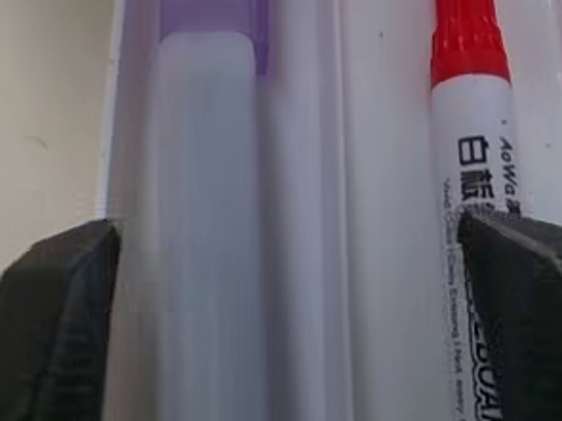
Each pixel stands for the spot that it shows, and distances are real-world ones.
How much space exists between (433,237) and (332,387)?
0.099 ft

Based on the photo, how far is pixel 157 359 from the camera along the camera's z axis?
0.336 feet

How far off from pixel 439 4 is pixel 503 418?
7.7 cm

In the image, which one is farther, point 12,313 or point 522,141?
point 522,141

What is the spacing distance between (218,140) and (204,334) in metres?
0.029

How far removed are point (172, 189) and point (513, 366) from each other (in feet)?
0.171

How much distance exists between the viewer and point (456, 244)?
0.112m

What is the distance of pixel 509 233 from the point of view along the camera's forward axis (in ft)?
0.292

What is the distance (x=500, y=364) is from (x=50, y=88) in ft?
0.297

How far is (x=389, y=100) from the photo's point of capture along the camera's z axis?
0.135 metres

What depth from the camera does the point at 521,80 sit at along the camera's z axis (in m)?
0.147

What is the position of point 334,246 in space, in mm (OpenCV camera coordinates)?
(8, 6, 122)

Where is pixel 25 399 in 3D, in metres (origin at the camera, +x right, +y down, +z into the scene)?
(-0.022, 0.016, 0.063)

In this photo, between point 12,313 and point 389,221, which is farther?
point 389,221

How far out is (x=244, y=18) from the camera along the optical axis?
125 mm

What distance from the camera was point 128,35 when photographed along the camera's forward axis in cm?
13.6

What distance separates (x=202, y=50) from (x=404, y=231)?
4.4 cm

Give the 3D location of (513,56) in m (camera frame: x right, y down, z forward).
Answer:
(0.045, -0.030, 0.148)

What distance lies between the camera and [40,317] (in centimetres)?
7.1

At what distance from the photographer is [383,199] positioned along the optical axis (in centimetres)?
12.8
